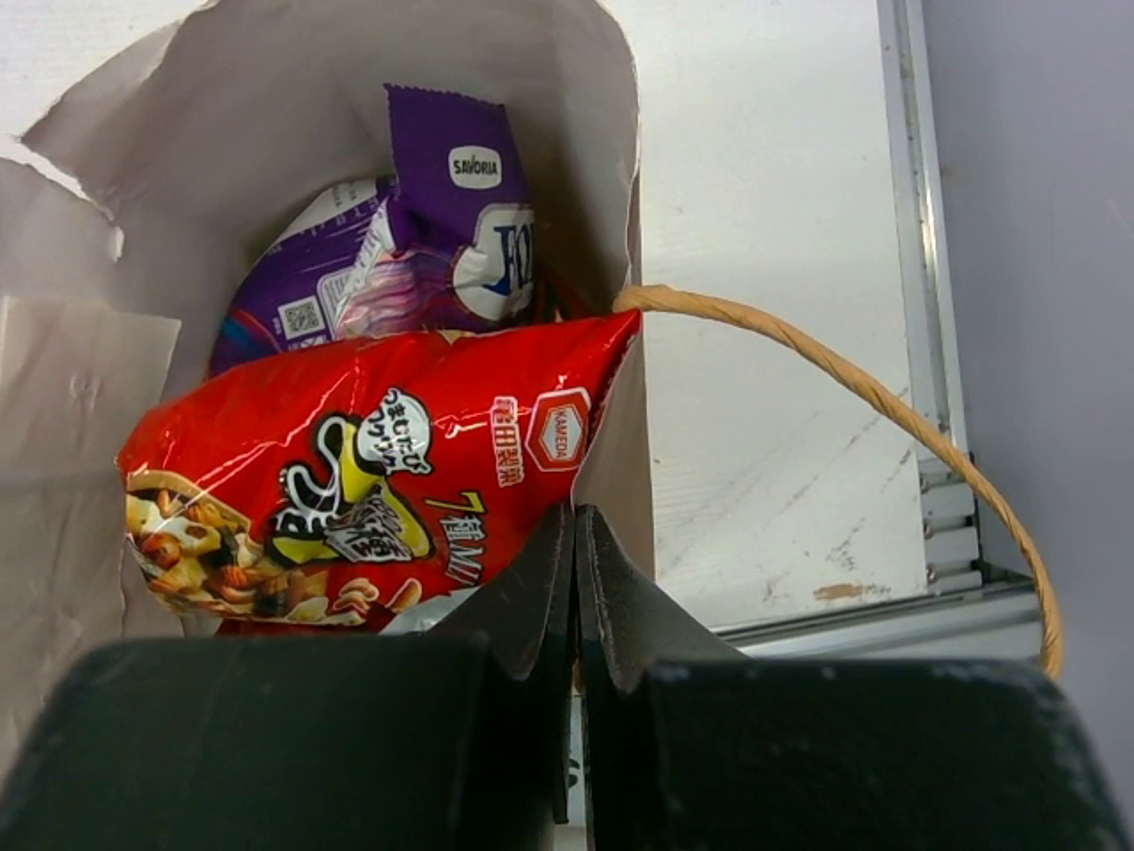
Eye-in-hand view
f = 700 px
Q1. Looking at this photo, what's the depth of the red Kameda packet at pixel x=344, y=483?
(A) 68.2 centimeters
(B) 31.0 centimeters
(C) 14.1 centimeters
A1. (C) 14.1 centimeters

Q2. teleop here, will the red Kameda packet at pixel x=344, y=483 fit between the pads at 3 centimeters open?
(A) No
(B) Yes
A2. (A) No

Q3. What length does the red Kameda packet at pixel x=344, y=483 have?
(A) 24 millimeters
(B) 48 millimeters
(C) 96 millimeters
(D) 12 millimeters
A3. (C) 96 millimeters

